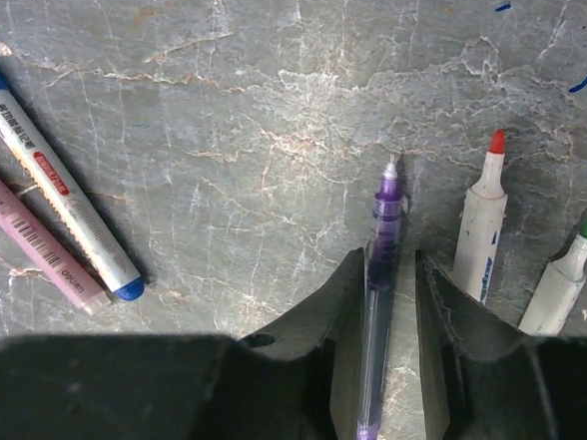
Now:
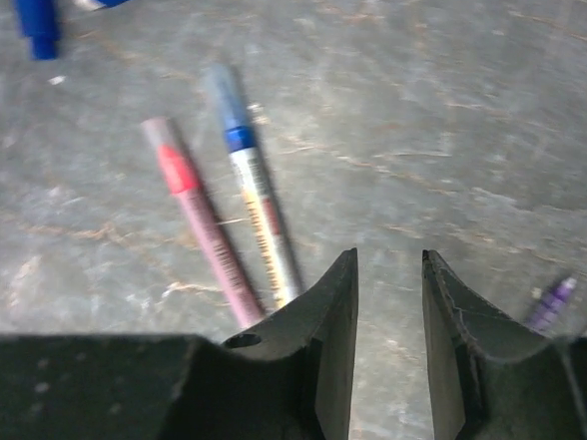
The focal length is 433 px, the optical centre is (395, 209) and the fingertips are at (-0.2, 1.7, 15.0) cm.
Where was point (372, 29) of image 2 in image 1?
out of view
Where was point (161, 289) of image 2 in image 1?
[4, 278]
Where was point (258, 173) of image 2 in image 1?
[14, 121]
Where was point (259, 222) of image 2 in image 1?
[40, 183]
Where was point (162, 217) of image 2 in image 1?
out of view
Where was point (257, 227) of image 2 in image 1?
[41, 189]
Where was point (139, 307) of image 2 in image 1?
out of view
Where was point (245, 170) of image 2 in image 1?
out of view
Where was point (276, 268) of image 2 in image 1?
[78, 235]
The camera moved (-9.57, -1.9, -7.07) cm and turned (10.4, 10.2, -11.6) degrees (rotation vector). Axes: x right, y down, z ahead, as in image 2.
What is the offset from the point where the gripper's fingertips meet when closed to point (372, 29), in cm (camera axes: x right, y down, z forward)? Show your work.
In image 1: out of view, so can't triangulate
Estimated depth ≈ 20.6 cm
Right of the camera = (x - centre x) * depth / focal length = (372 - 395) * 20.6 / 433 = -1.1 cm
Down from the camera = (y - centre y) * depth / focal length = (29 - 209) * 20.6 / 433 = -8.6 cm
From the fingertips = (right, down, depth) - fingertips = (-1.1, -8.6, 20.6) - (-0.2, 1.7, 15.0) = (-0.9, -10.3, 5.6) cm
Between the fingers? no
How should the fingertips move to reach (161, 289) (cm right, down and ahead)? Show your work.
In image 1: (4, 278)
Lens distortion: small
Corrected for the turn = (4, 278) rotated by (-10.4, -10.2, 11.6) degrees = (-200, 274)
Parallax in x = -200 - 161 = -361 px
Pixels from centre = -200 - 395 = -595 px
Depth = (focal length * move right - pixels from centre * move ahead) / parallax = (433 * (-9.57) - (-595) * (-7.07)) / (-361) = (-4143.81 - 4206.65) / (-361) = -8350.46 / (-361) = 23.1 cm
Right of the camera = (x - centre x) * depth / focal length = (161 - 395) * 23.1 / 433 = -12.5 cm
Down from the camera = (y - centre y) * depth / focal length = (289 - 209) * 23.1 / 433 = 4.3 cm
From the fingertips = (right, down, depth) - fingertips = (-12.5, 4.3, 23.1) - (-0.2, 1.7, 15.0) = (-12.3, 2.6, 8.1) cm
Between the fingers? no
